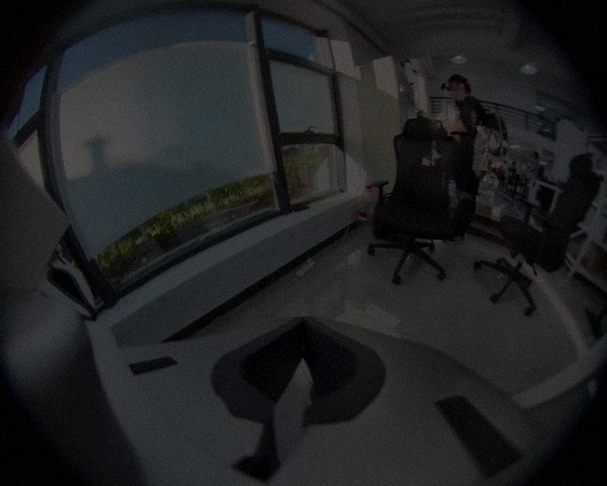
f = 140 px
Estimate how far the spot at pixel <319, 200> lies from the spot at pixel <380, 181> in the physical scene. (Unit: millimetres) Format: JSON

{"value_mm": 736}

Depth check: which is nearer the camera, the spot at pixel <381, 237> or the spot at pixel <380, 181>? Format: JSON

{"value": "spot at pixel <380, 181>"}

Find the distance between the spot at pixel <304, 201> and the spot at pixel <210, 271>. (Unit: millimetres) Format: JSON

{"value_mm": 1057}

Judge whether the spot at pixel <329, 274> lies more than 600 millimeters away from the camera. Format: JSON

{"value": true}

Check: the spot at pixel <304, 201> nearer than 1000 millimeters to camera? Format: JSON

{"value": false}

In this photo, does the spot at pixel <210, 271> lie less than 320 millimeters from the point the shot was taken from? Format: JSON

{"value": false}

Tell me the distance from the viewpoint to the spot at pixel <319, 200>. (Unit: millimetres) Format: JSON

{"value_mm": 1521}

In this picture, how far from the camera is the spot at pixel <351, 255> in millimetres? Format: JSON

{"value_mm": 1227}

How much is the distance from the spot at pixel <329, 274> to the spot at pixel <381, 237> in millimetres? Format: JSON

{"value_mm": 731}

